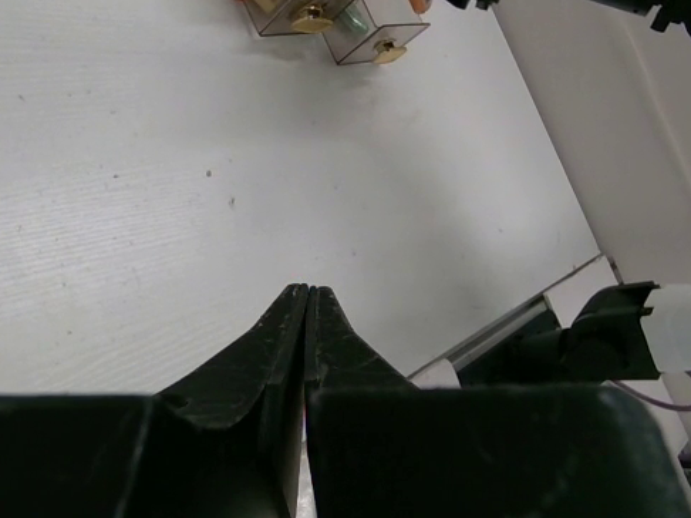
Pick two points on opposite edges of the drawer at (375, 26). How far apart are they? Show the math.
Real size ≈ 7.1 cm
Edge pixels: (352, 2), (401, 54)
Size in the image = √((401 - 352)² + (54 - 2)²) = 71 px
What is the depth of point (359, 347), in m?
0.098
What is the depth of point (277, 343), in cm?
9.9
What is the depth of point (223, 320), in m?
0.385
